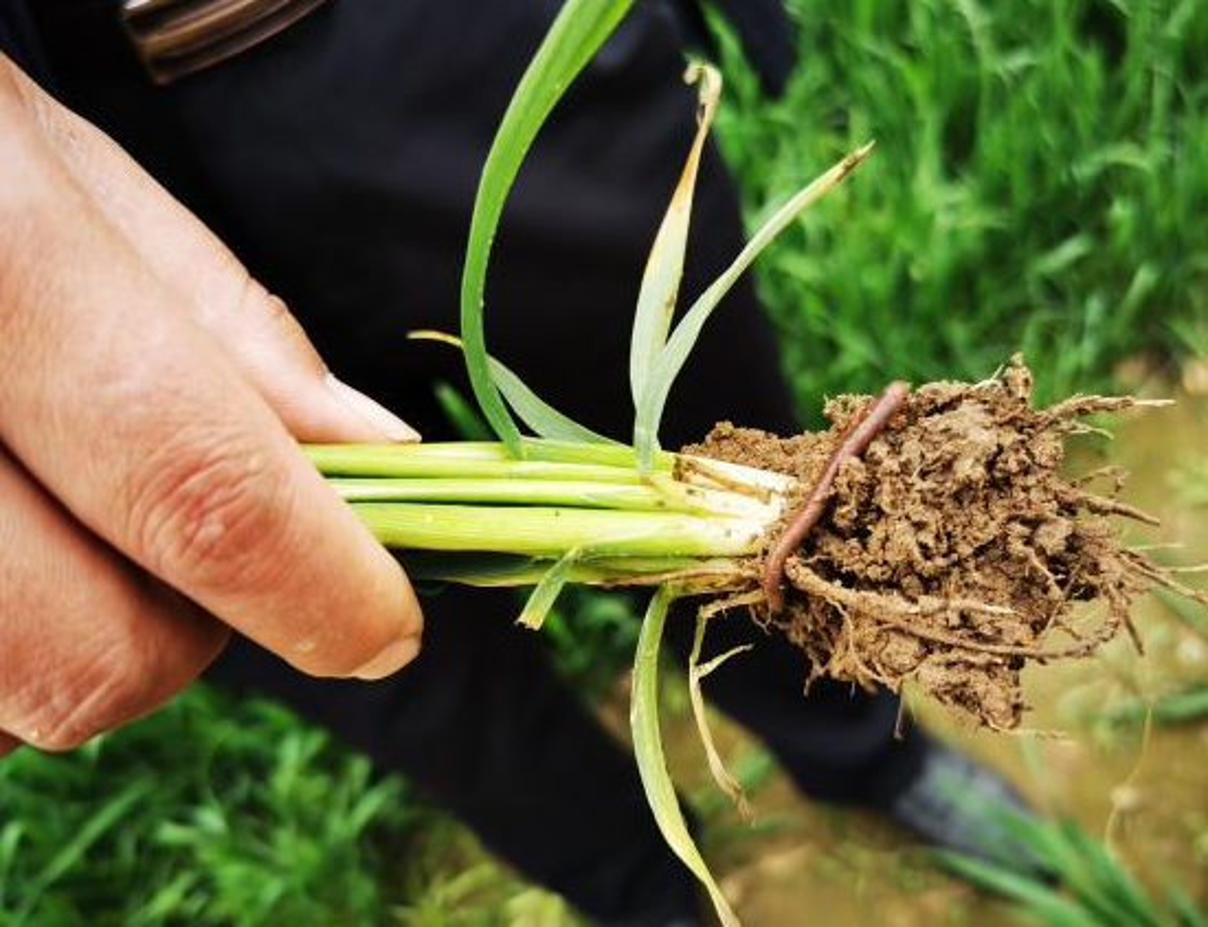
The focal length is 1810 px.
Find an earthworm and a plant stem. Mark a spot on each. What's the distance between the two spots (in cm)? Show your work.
Earthworm: at (824, 490), depth ≈ 29.2 cm
Plant stem: at (558, 530), depth ≈ 29.7 cm
Difference across the image ≈ 4.3 cm
Depth difference = 29.7 - 29.2 = 0.5 cm
Total distance = sqrt(difference across the image^2 + depth difference^2) = sqrt(4.3^2 + 0.5^2) = 4.3 cm
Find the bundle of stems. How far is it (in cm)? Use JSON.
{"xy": [561, 512], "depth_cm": 29.9}
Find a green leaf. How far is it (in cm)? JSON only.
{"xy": [668, 244], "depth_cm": 30.1}
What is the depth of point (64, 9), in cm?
31.6
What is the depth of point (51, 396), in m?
0.26
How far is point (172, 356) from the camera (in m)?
0.26
